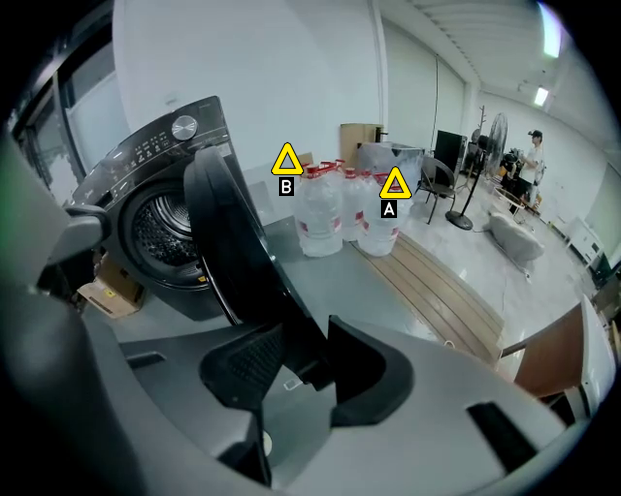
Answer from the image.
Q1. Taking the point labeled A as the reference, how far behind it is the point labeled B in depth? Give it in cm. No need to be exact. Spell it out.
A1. thirty-two centimetres

